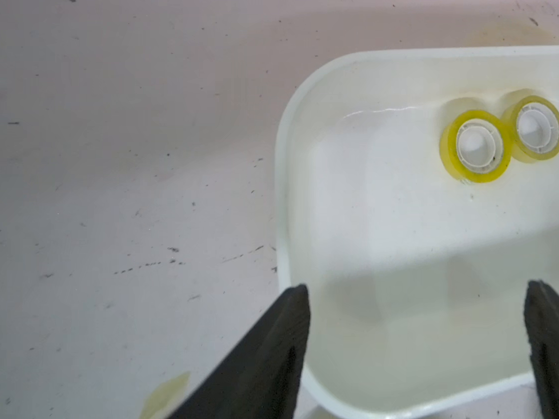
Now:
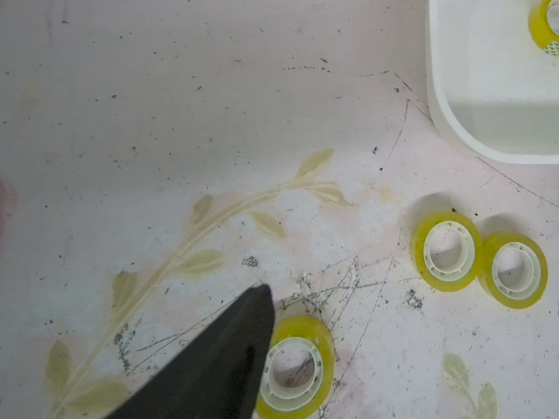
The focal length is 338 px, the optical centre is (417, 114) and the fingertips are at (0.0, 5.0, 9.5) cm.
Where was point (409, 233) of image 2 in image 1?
out of view
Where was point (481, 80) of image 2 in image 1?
[383, 236]
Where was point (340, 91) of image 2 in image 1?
[197, 288]
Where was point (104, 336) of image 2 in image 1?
out of view
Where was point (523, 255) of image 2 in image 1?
out of view
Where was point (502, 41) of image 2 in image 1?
[407, 178]
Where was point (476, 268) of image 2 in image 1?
out of view
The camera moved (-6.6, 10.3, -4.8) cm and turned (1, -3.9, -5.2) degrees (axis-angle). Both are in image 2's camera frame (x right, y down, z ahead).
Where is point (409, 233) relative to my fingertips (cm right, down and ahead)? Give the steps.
Match in image 1: out of view, so can't triangulate
Depth ~ 24.0 cm
Right of the camera ~ -0.6 cm
Down from the camera ~ 8.0 cm
Offset = (right, down, depth) - fingertips = (-0.6, 8.0, 24.0) - (0.0, 5.0, 9.5) = (-0.6, 3.0, 14.5) cm
Is that point where the fingertips would close? no
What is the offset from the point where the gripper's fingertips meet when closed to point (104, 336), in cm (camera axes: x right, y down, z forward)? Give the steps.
Match in image 1: out of view, so can't triangulate
Depth ~ 19.6 cm
Right of the camera ~ -18.2 cm
Down from the camera ~ 12.1 cm
Offset = (right, down, depth) - fingertips = (-18.2, 12.1, 19.6) - (0.0, 5.0, 9.5) = (-18.2, 7.1, 10.1) cm
Is that point where the fingertips would close? no
